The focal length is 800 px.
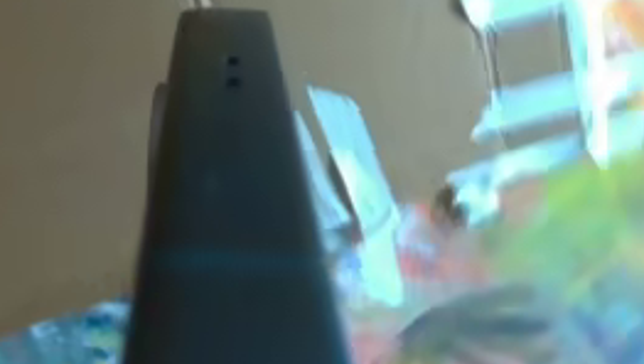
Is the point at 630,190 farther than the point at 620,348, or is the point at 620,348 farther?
the point at 620,348

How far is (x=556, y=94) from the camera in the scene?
41.65 inches

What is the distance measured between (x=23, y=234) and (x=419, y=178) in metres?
0.50

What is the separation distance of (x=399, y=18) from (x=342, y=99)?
111 mm

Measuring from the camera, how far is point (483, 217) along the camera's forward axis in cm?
110.5

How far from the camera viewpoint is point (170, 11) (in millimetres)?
875

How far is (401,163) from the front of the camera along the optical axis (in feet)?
3.39

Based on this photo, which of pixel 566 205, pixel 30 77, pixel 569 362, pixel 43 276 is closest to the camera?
pixel 30 77

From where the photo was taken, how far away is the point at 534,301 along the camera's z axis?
3.892 ft

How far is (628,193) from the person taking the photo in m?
1.16

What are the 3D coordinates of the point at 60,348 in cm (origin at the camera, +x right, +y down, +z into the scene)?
(-34.3, 21.9, 100.7)

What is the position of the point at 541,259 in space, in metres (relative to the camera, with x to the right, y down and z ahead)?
(0.289, 0.106, 1.160)

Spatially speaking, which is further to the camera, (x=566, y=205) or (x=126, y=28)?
(x=566, y=205)

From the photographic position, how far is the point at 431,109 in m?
1.02

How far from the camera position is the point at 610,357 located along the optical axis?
126.8cm

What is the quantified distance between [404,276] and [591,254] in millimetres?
263

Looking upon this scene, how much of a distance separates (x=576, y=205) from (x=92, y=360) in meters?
0.67

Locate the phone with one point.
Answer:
(244, 323)
